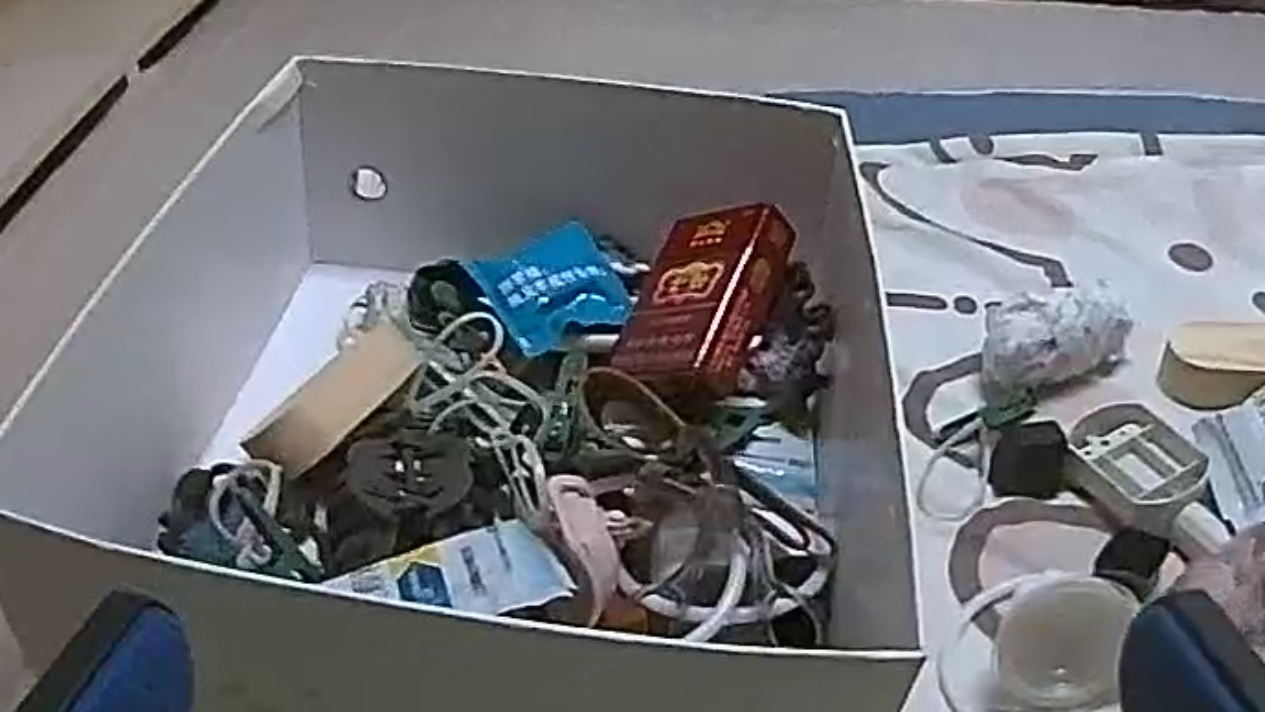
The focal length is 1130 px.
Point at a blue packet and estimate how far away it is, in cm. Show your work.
Location: (549, 290)
Endpoints: (492, 312), (609, 265)
Size in the image = √((609 − 492)² + (312 − 265)²) = 126 px
Real size ≈ 5.6 cm
Depth = focal length × real size / size in the image = 1130 × 5.6 / 126 = 50.2 cm
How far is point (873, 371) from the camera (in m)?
0.377
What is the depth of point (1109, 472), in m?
0.438
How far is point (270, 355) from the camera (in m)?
0.506
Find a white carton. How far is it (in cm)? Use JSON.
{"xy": [357, 175], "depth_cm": 54.1}
